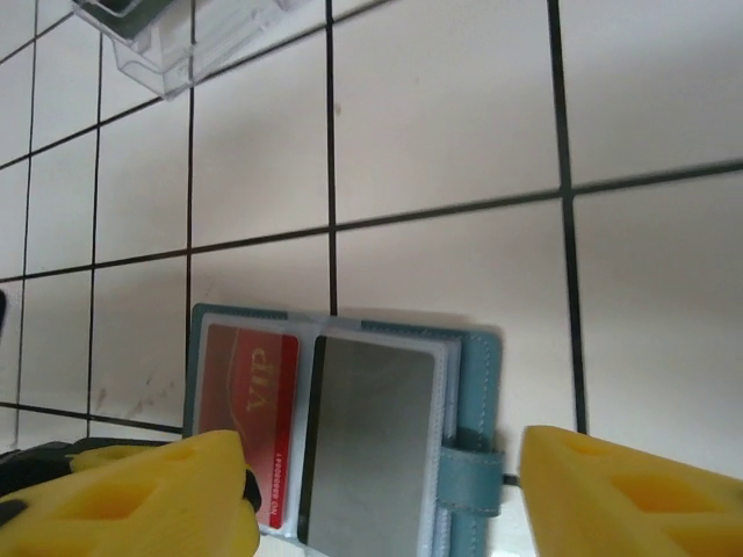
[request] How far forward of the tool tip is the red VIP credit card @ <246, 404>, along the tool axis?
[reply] About 3.8 inches.
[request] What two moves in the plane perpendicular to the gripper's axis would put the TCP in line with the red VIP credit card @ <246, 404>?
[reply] Left: 2.4 inches and down: 2.8 inches.
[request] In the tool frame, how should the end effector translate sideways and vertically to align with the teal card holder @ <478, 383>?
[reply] Right: 1.4 inches and down: 1.3 inches.
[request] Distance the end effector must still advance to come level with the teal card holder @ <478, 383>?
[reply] About 2.5 inches.
